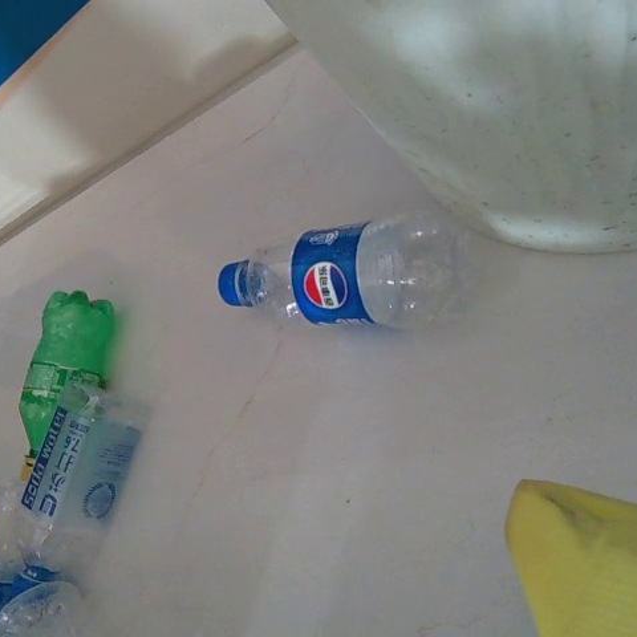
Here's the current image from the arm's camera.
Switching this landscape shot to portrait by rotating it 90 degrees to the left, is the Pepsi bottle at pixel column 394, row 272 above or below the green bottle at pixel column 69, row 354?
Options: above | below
above
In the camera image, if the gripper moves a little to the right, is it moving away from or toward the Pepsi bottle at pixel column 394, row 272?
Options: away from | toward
toward
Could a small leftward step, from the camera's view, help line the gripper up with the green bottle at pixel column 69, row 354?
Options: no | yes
yes
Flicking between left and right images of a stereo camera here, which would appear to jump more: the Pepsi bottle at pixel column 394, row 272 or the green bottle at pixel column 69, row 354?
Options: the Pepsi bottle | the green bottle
the Pepsi bottle
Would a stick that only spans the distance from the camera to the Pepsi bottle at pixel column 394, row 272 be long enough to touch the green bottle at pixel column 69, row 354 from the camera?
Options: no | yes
no
